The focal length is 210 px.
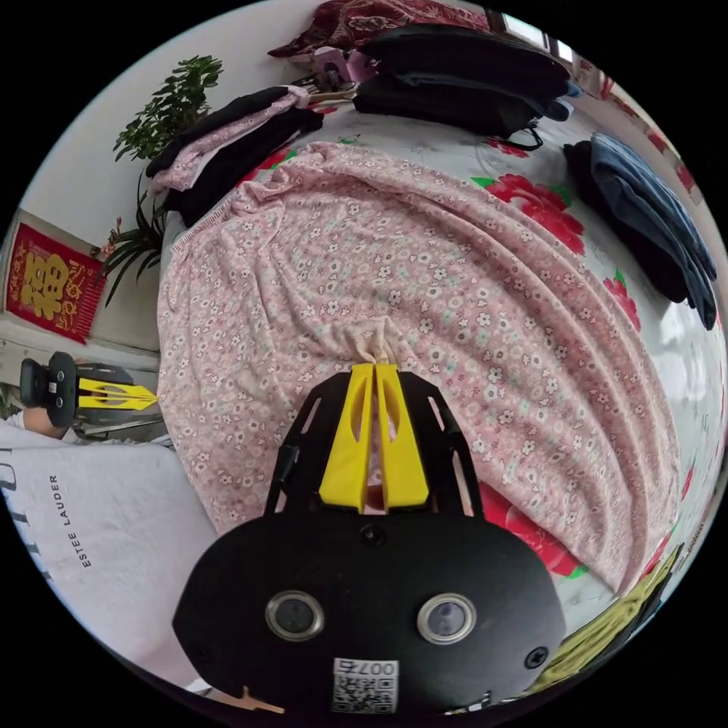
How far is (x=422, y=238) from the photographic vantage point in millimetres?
180

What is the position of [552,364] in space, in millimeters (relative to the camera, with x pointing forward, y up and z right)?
(131, 6, 154)

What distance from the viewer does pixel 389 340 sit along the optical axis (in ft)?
0.536

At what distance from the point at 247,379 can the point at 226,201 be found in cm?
34.7

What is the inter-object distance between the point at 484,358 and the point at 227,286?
11.39 inches

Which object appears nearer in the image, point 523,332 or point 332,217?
point 523,332

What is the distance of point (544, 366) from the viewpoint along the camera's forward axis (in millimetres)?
133

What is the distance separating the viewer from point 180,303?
0.775 ft

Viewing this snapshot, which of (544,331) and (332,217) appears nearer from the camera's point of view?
(544,331)

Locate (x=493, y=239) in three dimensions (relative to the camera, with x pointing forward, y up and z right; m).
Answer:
(0.157, 0.126, 0.126)

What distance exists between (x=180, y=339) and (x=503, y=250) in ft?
1.261

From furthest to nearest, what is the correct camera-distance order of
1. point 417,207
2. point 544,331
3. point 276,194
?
1. point 276,194
2. point 417,207
3. point 544,331

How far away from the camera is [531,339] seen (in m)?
0.140

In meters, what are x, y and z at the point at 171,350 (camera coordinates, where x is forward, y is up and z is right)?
(0.219, 0.029, -0.257)

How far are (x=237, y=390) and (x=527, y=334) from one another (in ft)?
0.879

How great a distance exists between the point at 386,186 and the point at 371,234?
0.075 meters

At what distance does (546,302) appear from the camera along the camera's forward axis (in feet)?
0.450

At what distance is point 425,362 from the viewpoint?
160mm

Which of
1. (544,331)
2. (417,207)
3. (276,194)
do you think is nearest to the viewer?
(544,331)

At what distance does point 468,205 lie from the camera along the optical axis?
168 millimetres

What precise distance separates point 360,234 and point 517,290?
16.3 centimetres

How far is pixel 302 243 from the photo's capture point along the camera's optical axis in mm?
220
